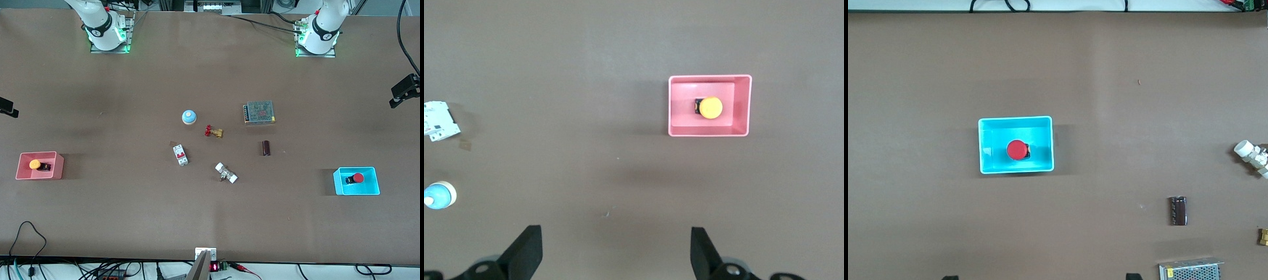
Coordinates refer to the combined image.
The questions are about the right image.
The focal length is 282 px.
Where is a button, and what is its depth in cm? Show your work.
Location: (1017, 148)
Endpoints: (1018, 139), (1018, 159)
Size in the image = 159 - 139 = 20 px
Physical size ≈ 3.9 cm
Distance = focal length * physical size / size in the image = 282 * 3.9 / 20 = 55.0 cm
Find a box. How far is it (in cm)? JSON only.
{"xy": [990, 145], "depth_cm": 61.2}
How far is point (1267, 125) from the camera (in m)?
0.63
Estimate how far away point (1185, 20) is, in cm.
62.4
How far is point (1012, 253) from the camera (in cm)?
62.0
